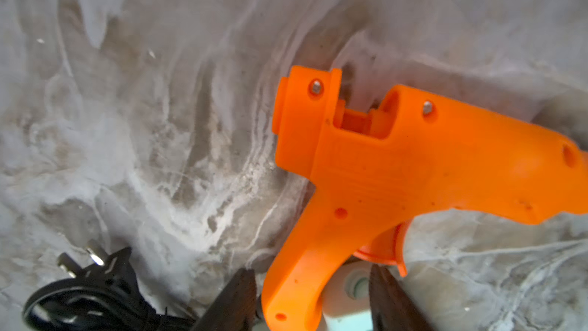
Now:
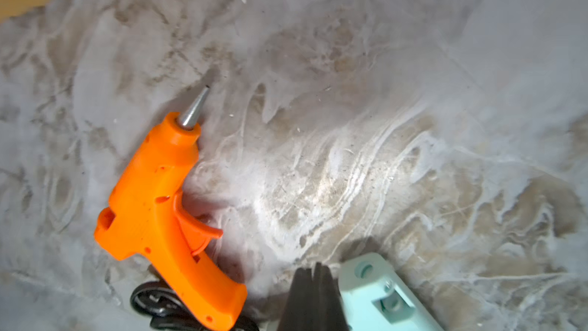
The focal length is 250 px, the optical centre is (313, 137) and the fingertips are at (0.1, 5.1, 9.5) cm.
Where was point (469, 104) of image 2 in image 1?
out of view
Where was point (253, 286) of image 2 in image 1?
[169, 282]
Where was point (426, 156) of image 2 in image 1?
[366, 79]
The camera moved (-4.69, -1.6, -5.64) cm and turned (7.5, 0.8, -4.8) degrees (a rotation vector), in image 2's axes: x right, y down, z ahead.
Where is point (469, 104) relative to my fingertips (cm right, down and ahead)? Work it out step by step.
Match in image 1: out of view, so can't triangulate
Depth ~ 13.2 cm
Right of the camera ~ 8.3 cm
Down from the camera ~ -1.6 cm
From the fingertips = (right, down, depth) - fingertips = (8.3, -1.6, 13.2) - (0.1, 5.1, 9.5) = (8.2, -6.7, 3.7) cm
Would the fingertips close on that exact spot? no
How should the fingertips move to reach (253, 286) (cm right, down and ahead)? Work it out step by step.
Match in image 1: (169, 282)
Lens distortion: small
Corrected for the turn = (169, 282) rotated by (-7.5, -0.8, 4.8) degrees = (137, 317)
Parallax in x = 137 - 253 = -116 px
Pixels from centre = 137 - 313 = -176 px
Depth = (focal length * move right - pixels from centre * move ahead) / parallax = (250 * (-4.69) - (-176) * (-5.64)) / (-116) = (-1172.5 - 992.64) / (-116) = -2165.14 / (-116) = 18.7 cm
Right of the camera ~ -4.5 cm
Down from the camera ~ 10.4 cm
From the fingertips = (right, down, depth) - fingertips = (-4.5, 10.4, 18.7) - (0.1, 5.1, 9.5) = (-4.6, 5.3, 9.2) cm
Would the fingertips close on that exact spot? no
